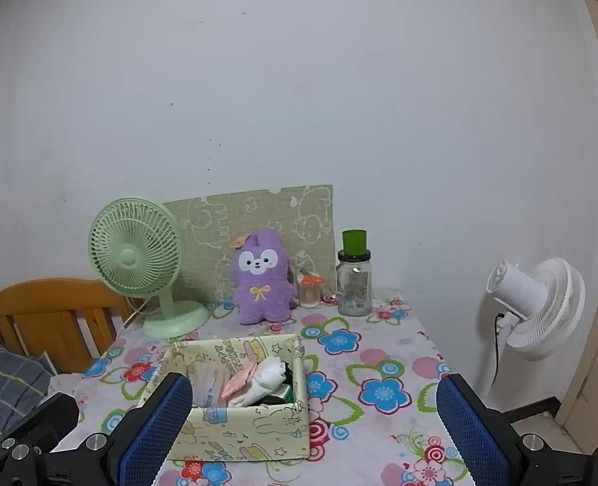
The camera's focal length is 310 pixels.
Operator: Give me the depth of the spot at pixel (230, 279). I need it in cm.
Robot: 79.9 centimeters
Operator: Is the box at (241, 427) less than 20 centimeters away from where the picture was taken? (yes/no)
Robot: no
Operator: how far is the spot at pixel (368, 315) from the box at (241, 427) in real life
I need it in cm.
Robot: 43.4 centimeters
